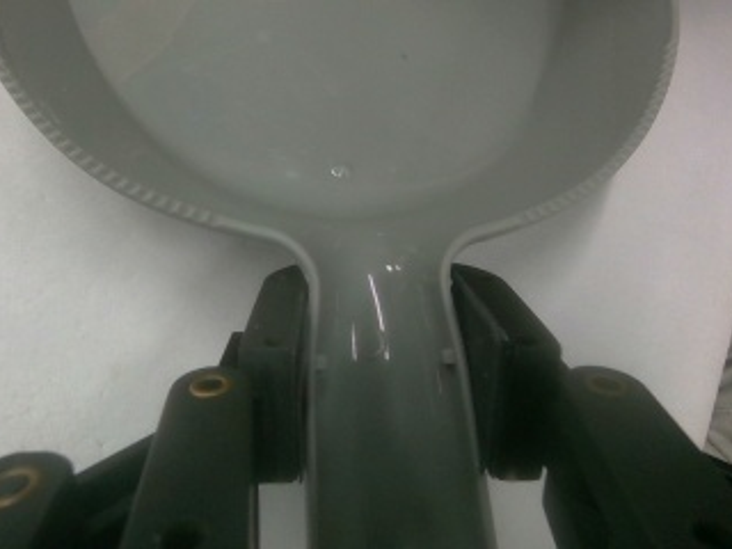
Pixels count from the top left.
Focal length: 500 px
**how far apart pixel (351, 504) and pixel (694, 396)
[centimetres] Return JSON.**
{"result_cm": 11.0}

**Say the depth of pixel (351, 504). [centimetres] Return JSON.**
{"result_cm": 7.2}

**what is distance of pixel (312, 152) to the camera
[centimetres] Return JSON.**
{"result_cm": 12.6}

